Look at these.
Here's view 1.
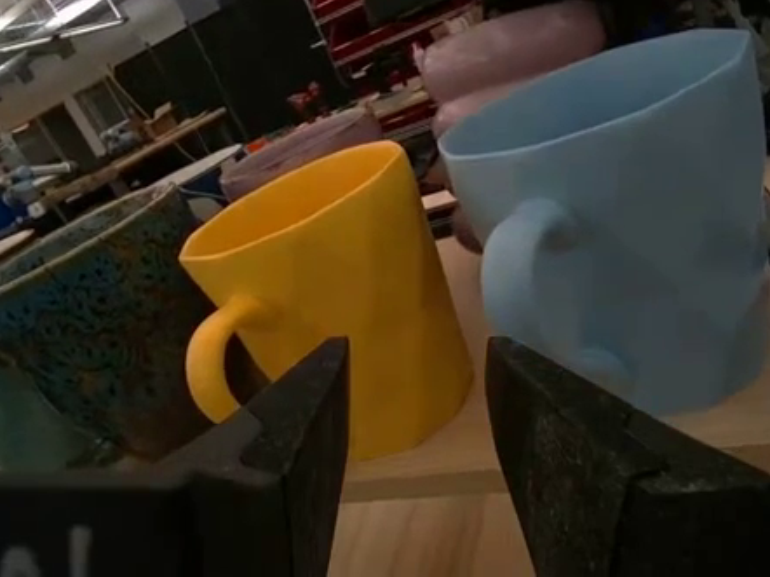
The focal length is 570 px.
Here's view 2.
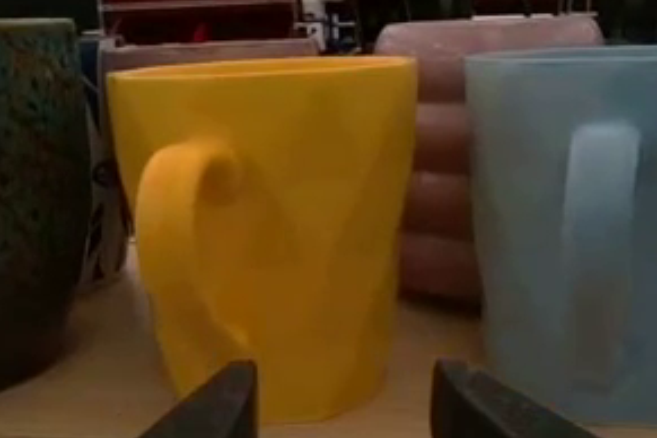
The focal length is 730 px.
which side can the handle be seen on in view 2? Right
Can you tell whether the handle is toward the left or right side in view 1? Left
